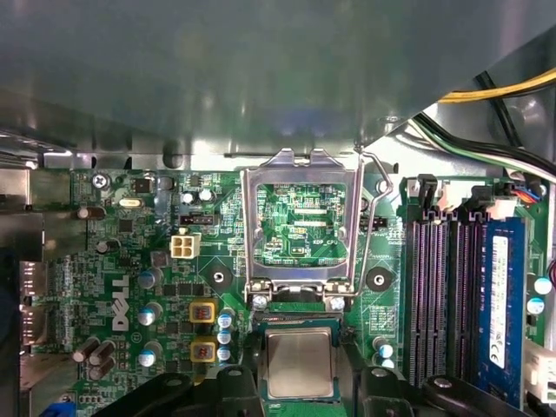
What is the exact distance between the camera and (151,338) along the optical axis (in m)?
0.161

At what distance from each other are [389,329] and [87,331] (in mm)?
143

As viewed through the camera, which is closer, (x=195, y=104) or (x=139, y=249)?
(x=195, y=104)

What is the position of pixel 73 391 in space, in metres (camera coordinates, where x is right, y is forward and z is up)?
(-0.097, 0.162, -0.085)

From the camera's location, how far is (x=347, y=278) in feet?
0.519

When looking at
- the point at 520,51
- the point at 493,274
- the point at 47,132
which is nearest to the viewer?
the point at 47,132

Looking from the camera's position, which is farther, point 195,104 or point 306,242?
point 306,242

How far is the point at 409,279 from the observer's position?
0.524ft

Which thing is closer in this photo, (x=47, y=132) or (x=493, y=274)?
(x=47, y=132)

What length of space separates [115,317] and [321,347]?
0.317ft

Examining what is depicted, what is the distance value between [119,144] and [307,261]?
0.316 feet

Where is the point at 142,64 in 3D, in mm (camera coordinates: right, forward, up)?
(-24, 61, 27)

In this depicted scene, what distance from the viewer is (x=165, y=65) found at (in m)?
0.061

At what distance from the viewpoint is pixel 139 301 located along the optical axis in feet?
0.529

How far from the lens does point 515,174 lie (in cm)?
16.0

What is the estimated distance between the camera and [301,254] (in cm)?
16.1

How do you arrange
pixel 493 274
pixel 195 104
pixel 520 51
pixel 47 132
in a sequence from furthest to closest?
pixel 520 51 > pixel 493 274 > pixel 47 132 > pixel 195 104

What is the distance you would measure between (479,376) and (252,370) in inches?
4.20

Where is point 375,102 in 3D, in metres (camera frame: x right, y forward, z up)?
(0.023, 0.080, 0.026)

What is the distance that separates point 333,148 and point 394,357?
100 millimetres

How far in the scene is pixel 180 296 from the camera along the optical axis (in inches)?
6.34

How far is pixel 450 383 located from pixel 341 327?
0.195 ft

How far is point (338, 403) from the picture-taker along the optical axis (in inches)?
6.21
